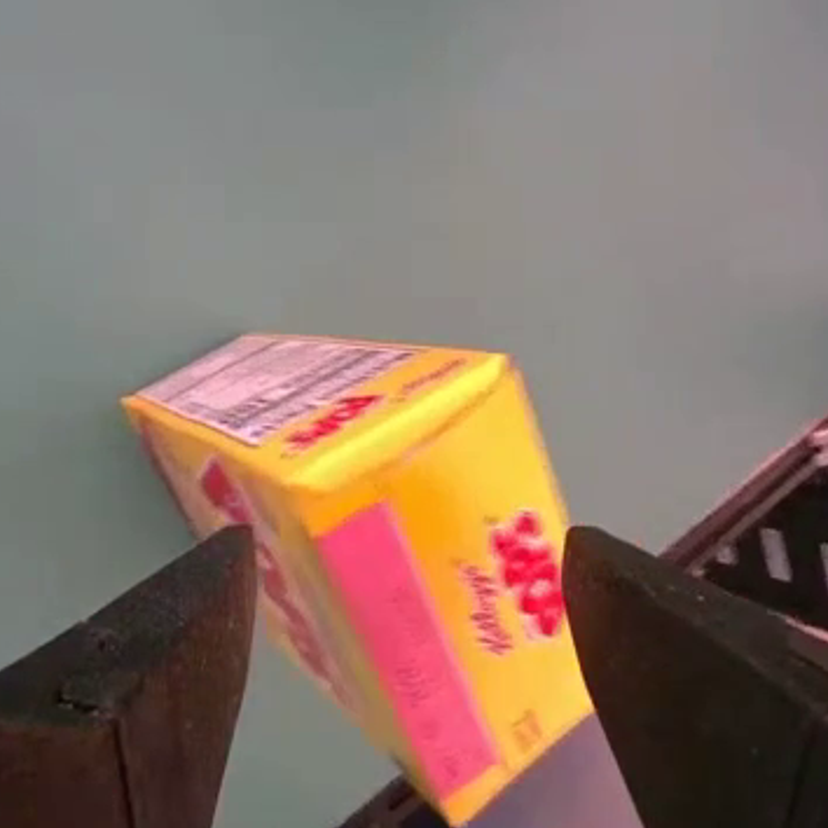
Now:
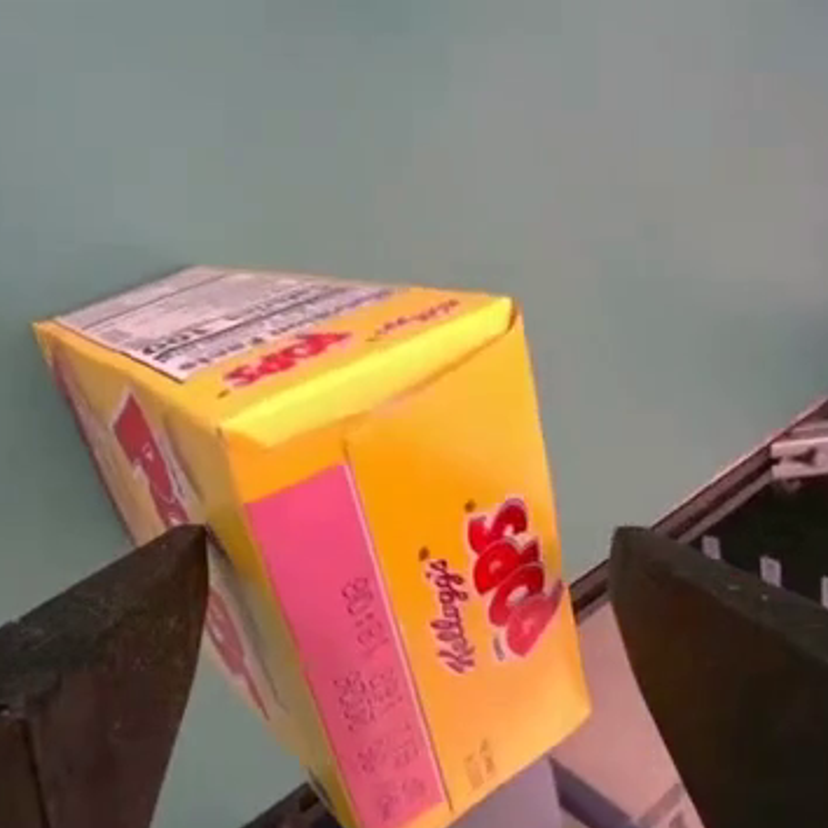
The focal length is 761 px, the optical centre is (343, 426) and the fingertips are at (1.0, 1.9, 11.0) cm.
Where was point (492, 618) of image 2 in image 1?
[520, 608]
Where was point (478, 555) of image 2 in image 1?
[501, 559]
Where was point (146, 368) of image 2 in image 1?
[223, 436]
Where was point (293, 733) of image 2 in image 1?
[371, 716]
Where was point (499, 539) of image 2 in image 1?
[517, 544]
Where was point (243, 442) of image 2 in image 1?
[306, 493]
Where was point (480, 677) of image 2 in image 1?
[517, 657]
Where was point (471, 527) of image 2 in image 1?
[492, 537]
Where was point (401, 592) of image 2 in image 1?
[440, 594]
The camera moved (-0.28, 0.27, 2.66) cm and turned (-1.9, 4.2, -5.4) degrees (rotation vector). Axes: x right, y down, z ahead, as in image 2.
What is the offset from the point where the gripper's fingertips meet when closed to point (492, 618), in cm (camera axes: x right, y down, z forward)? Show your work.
Match in image 1: (520, 608)
Lens distortion: small
With the camera's turn undone = (520, 608) rotated by (1.9, -4.2, 5.4) degrees = (445, 592)
Disparity in x = 445 − 492 = -47 px
Pixels from centre = 445 − 343 = 102 px
Depth = (focal length × move right − pixels from centre × move ahead) / disparity = (761 × (-0.28) − 102 × 2.66) / (-47) = (-213.08 − 271.32) / (-47) = -484.4 / (-47) = 10.3 cm
Right of the camera = (x − centre x) × depth / focal length = (492 − 343) × 10.3 / 761 = 2.0 cm
Down from the camera = (y − centre y) × depth / focal length = (618 − 426) × 10.3 / 761 = 2.6 cm
From the fingertips = (right, down, depth) − fingertips = (2.0, 2.6, 10.3) − (1.0, 1.9, 11.0) = (1.0, 0.7, -0.7) cm
Between the fingers? yes
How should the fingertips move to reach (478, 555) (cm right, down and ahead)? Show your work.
Match in image 1: (501, 559)
Lens distortion: small
With the camera's turn undone = (501, 559) rotated by (1.9, -4.2, 5.4) degrees = (431, 543)
Disparity in x = 431 − 478 = -47 px
Pixels from centre = 431 − 343 = 88 px
Depth = (focal length × move right − pixels from centre × move ahead) / disparity = (761 × (-0.28) − 88 × 2.66) / (-47) = (-213.08 − 234.08) / (-47) = -447.16 / (-47) = 9.5 cm
Right of the camera = (x − centre x) × depth / focal length = (478 − 343) × 9.5 / 761 = 1.7 cm
Down from the camera = (y − centre y) × depth / focal length = (555 − 426) × 9.5 / 761 = 1.6 cm
From the fingertips = (right, down, depth) − fingertips = (1.7, 1.6, 9.5) − (1.0, 1.9, 11.0) = (0.7, -0.3, -1.5) cm
Between the fingers? yes
